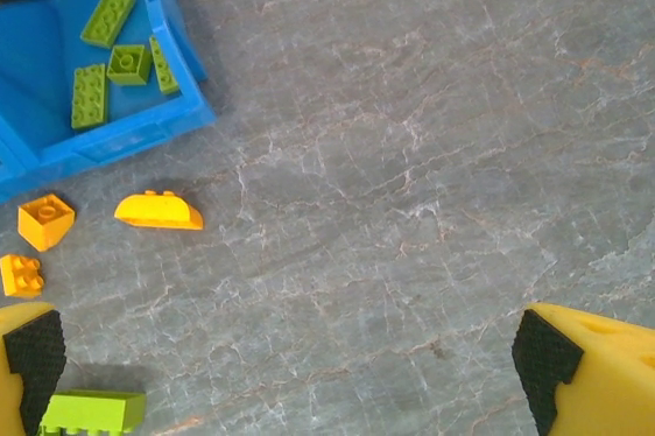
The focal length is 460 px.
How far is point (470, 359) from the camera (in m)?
0.309
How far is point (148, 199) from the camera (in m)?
0.360
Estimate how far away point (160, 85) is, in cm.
42.1
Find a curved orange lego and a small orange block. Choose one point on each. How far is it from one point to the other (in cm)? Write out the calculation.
Curved orange lego: at (150, 209), depth ≈ 35.6 cm
Small orange block: at (19, 272), depth ≈ 36.4 cm
Gap across the image ≈ 12.1 cm
Depth gap = 36.4 − 35.6 = 0.8 cm
Distance = √(gap across the image² + depth gap²) = √(12.1² + 0.8²) = 12.1 cm
